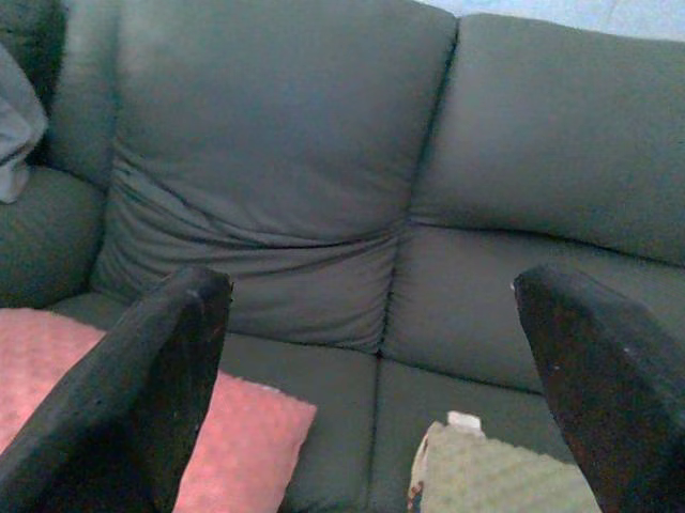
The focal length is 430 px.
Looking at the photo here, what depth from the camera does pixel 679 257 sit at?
2.115 feet

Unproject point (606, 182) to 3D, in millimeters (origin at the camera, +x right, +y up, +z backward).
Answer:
(382, 100, -617)

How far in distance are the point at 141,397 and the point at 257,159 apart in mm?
597

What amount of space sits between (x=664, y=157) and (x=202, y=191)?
26.20 inches

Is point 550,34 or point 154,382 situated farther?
point 550,34

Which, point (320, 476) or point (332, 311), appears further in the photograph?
point (332, 311)

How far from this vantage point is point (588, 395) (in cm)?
7.4

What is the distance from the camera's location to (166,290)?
8.1 centimetres

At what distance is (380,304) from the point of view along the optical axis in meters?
0.688

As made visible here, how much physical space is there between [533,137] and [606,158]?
0.349ft

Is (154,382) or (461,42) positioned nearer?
(154,382)

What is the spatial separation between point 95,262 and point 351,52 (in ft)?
1.727

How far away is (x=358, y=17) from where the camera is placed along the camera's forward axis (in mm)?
612

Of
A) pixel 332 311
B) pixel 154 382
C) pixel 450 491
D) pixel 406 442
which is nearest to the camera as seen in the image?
pixel 154 382

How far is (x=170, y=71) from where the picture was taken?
2.048ft

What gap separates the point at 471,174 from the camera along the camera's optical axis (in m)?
0.649

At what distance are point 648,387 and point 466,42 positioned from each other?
0.677 m

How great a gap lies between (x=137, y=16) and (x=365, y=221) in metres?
0.464

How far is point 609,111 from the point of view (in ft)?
1.976

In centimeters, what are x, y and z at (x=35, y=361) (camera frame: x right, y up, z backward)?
(-28.9, -10.4, -40.5)

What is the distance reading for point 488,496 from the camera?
39.6 centimetres

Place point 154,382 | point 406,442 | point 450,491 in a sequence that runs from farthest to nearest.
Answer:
point 406,442
point 450,491
point 154,382

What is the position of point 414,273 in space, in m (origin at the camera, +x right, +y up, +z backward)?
(0.116, -0.034, -0.684)
